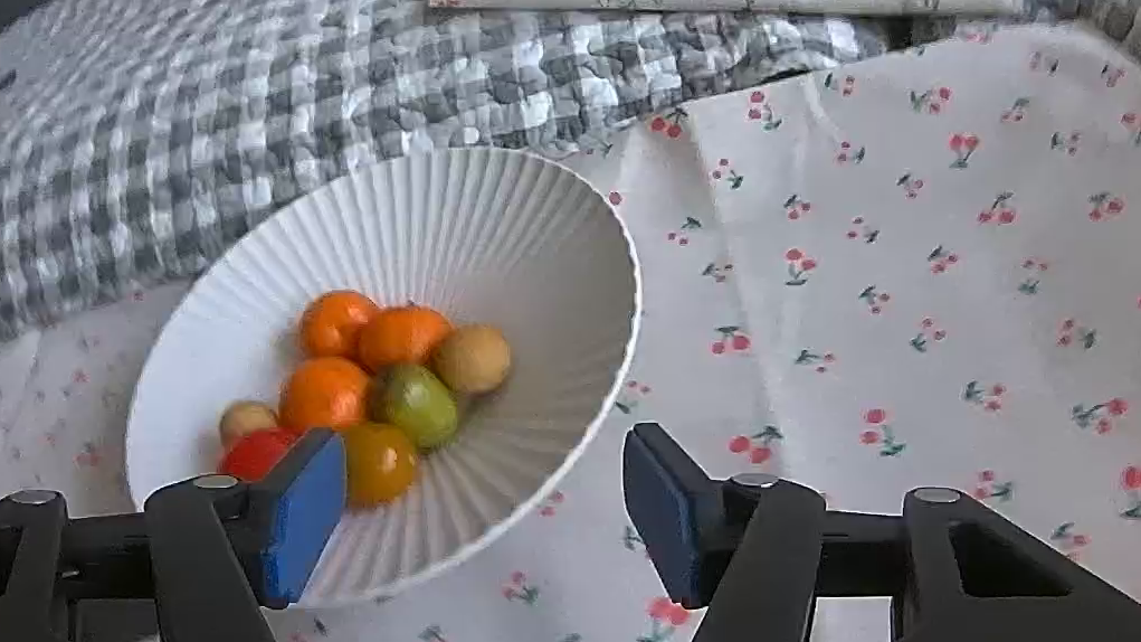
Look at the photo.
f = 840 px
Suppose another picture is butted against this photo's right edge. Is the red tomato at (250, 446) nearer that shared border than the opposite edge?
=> no
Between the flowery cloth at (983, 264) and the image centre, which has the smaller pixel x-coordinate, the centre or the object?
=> the centre
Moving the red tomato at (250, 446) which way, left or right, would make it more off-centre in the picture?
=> left
